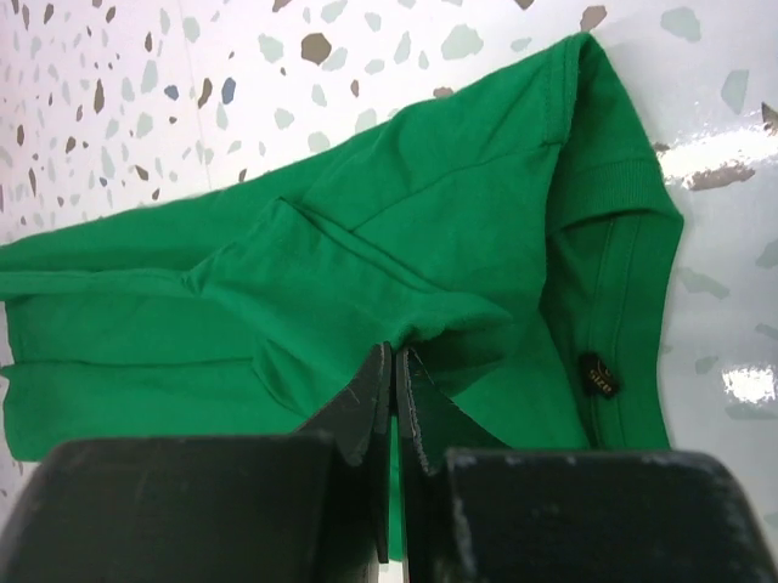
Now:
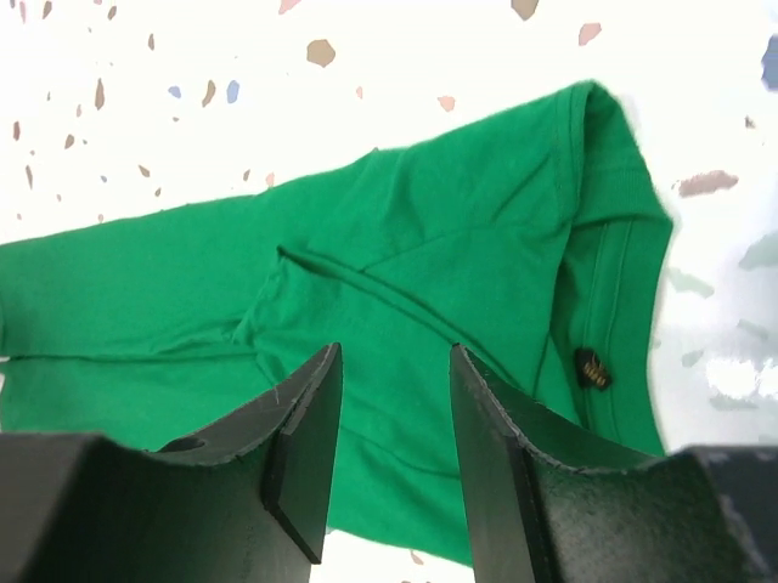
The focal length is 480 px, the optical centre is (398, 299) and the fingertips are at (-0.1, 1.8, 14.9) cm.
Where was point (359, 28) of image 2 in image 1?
[354, 21]
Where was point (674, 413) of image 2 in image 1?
[686, 422]
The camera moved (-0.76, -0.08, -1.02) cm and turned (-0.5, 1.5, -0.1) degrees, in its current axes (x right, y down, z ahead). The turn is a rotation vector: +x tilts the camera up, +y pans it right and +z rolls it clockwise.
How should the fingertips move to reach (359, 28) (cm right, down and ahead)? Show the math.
In image 1: (354, 21)
Lens distortion: small
Corrected for the turn = (354, 21) rotated by (0.5, -1.5, 0.1) degrees = (342, 15)
Disparity in x = 342 - 359 = -17 px
Pixels from centre = 342 - 398 = -56 px
Depth = (focal length · move right - pixels from centre · move ahead) / disparity = (480 · (-0.76) - (-56) · (-1.02)) / (-17) = (-364.8 - 57.12) / (-17) = -421.92 / (-17) = 24.8 cm
Right of the camera ≈ -2.1 cm
Down from the camera ≈ -14.2 cm
Offset = (right, down, depth) - fingertips = (-2.1, -14.2, 24.8) - (-0.1, 1.8, 14.9) = (-2.0, -16.0, 9.9) cm
Would closing now pinch that exact spot? no
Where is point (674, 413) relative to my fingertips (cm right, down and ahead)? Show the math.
In image 1: (686, 422)
Lens distortion: small
Corrected for the turn = (686, 422) rotated by (0.5, -1.5, 0.1) degrees = (668, 416)
Disparity in x = 668 - 674 = -6 px, too small to triangulate
Depth by eye ≈ 19.7 cm
Right of the camera = (x - centre x) · depth / focal length = (674 - 398) · 19.7 / 480 = 11.3 cm
Down from the camera = (y - centre y) · depth / focal length = (413 - 299) · 19.7 / 480 = 4.7 cm
Offset = (right, down, depth) - fingertips = (11.3, 4.7, 19.7) - (-0.1, 1.8, 14.9) = (11.4, 2.9, 4.8) cm
Would closing now pinch that exact spot? no
